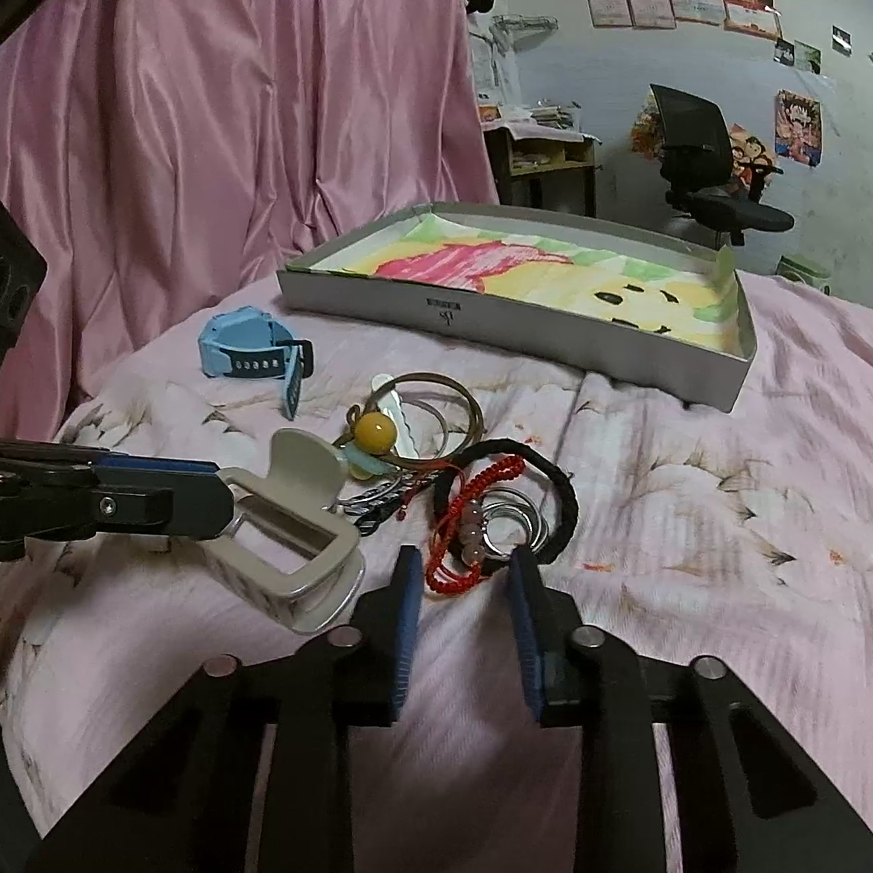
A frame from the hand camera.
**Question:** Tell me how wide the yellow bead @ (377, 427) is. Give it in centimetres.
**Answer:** Something like 1.8 cm.

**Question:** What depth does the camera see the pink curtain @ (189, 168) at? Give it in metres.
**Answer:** Approximately 0.359 m.

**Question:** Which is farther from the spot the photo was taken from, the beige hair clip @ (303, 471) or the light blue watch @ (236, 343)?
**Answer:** The light blue watch, by depth.

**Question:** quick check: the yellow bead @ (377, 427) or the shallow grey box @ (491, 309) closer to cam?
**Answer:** It's the yellow bead.

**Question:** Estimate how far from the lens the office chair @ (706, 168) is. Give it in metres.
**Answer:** The depth is 1.114 m.

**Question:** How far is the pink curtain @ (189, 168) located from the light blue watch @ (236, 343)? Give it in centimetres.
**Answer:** Around 40.2 cm, point to point.

